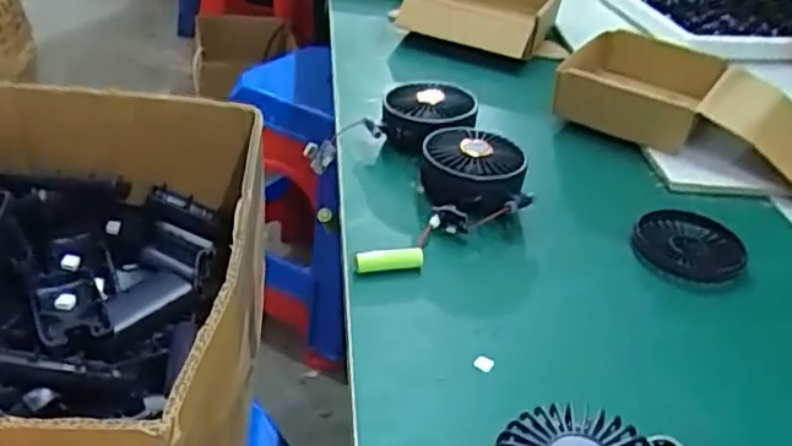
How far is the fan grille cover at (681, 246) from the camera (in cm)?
61.9
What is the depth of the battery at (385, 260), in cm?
56.0
